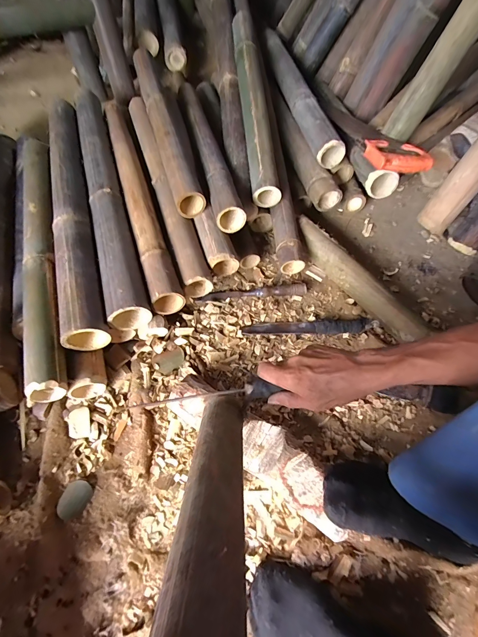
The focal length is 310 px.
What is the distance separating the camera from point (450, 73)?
68.5 centimetres

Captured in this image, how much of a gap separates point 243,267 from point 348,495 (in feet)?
1.551

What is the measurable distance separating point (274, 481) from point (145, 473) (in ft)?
0.675

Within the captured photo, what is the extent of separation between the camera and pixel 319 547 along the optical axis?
458 millimetres

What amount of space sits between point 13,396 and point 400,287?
0.802 m

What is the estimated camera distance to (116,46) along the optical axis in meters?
0.959

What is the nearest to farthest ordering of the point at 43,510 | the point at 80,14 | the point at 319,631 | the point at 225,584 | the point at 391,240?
1. the point at 225,584
2. the point at 319,631
3. the point at 43,510
4. the point at 391,240
5. the point at 80,14

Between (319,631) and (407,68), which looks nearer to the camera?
(319,631)

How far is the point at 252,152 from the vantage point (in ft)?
2.287

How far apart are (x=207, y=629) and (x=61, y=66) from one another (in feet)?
5.268

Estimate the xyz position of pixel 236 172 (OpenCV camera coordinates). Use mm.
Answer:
(-6, -333, 706)

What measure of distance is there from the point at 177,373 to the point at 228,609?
16.59 inches

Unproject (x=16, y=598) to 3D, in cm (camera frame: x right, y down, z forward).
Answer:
(-30.8, 38.7, 43.0)

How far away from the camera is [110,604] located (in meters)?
0.432

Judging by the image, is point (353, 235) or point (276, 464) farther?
point (353, 235)

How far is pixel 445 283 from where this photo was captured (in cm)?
70.7

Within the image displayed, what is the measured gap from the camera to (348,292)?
0.668 metres

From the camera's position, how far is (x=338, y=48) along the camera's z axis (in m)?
0.979

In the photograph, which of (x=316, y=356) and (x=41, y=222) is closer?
(x=316, y=356)

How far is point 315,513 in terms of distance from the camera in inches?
17.50

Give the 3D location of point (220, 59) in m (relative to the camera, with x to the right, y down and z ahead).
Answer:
(-0.055, -0.749, 0.897)

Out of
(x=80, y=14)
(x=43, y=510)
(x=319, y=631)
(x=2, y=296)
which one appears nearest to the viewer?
(x=319, y=631)

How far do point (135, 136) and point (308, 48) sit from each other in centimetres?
65.4
